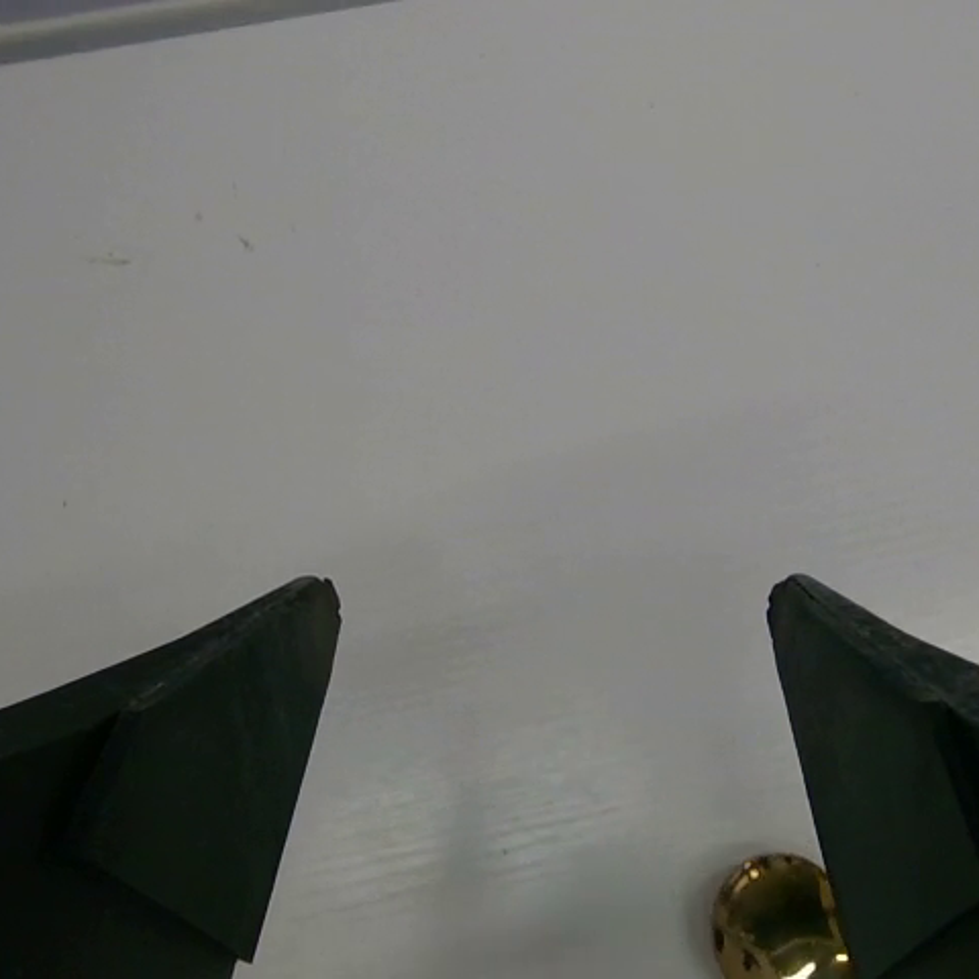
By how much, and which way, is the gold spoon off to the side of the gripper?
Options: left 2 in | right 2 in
right 2 in
